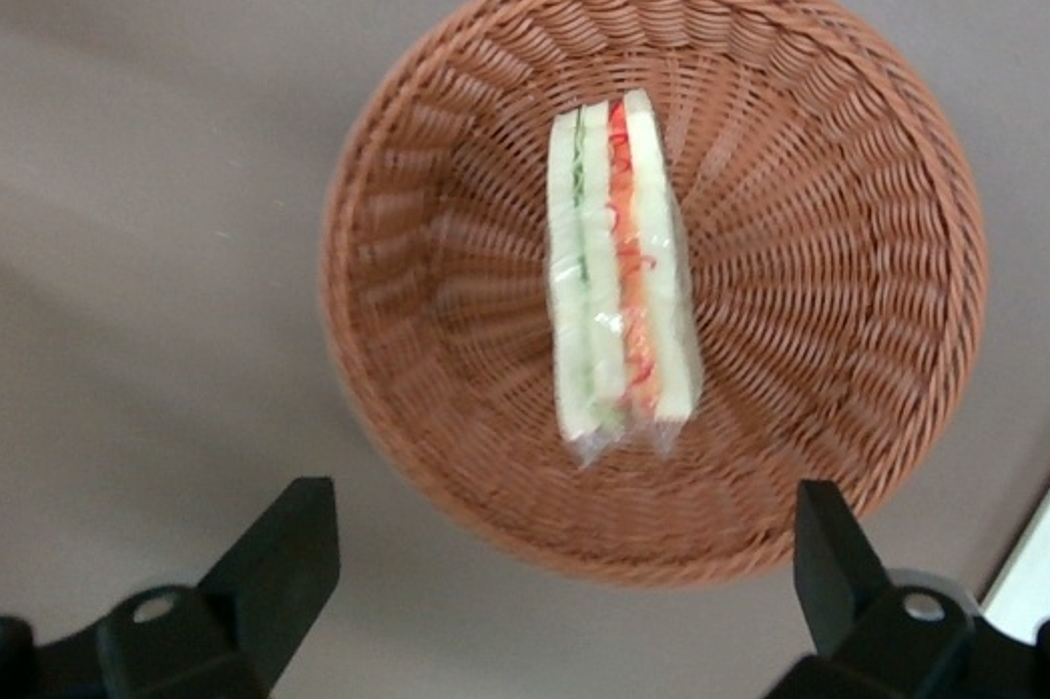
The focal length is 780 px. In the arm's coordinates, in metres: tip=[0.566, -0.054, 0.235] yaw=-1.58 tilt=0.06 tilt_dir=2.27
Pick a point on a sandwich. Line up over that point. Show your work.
Sandwich: at (623, 274)
Going straight down, the gripper lands at: (610, 316)
Error right in the image ≈ 0.004 m
Error up in the image ≈ 0.013 m
Image right, in the arm's axes = (cos(yaw), sin(yaw)) = (cos(-1.58), sin(-1.58)) = (-0.009, -1.000)
Image up, in the arm's axes = (-sin(yaw), cos(yaw)) = (1.000, -0.009)
Move = error right × image right + error up × image up = 0.004 × (-0.009, -1.000) + 0.013 × (1.000, -0.009) = (0.013, -0.004) m
Goal = tip + move = (0.566, -0.054) + (0.013, -0.004) = (0.579, -0.058) m
Distance to move = √(0.013² + (-0.004)²) = 0.014 m
Lined up before the move (within 0.02 m)? 0.014 < 0.02, so yes
